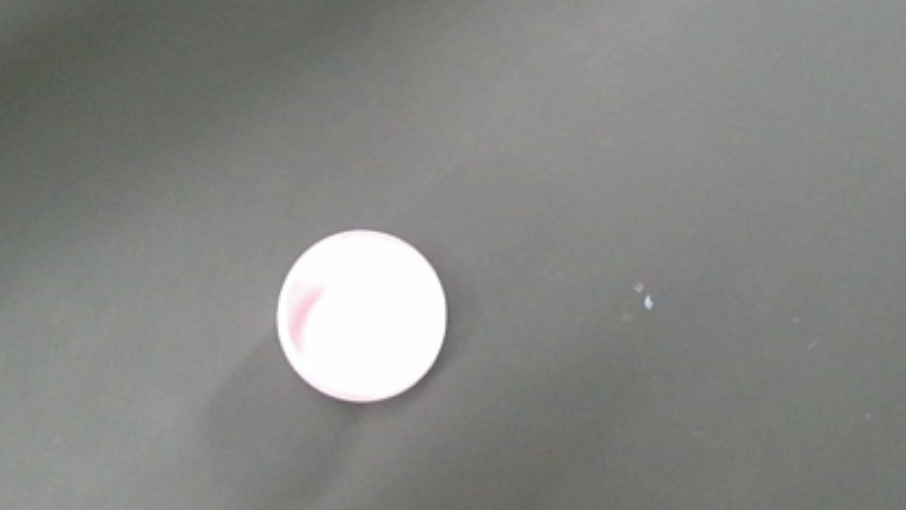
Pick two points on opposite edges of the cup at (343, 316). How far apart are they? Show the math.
Physical span: about 7.9 cm
Edges: (277, 316), (446, 316)
Apparent span = 446 - 277 = 169 px
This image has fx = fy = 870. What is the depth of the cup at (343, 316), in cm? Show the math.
Distance from the camera = focal length * physical span / apparent span = 870 * 7.9 / 169 = 40.7 cm
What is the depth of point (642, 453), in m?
0.53
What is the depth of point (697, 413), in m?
0.54
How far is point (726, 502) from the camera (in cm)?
54.3
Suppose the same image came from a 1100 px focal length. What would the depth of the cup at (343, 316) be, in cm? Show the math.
Distance from the camera = focal length * physical span / apparent span = 1100 * 7.9 / 169 = 51.4 cm
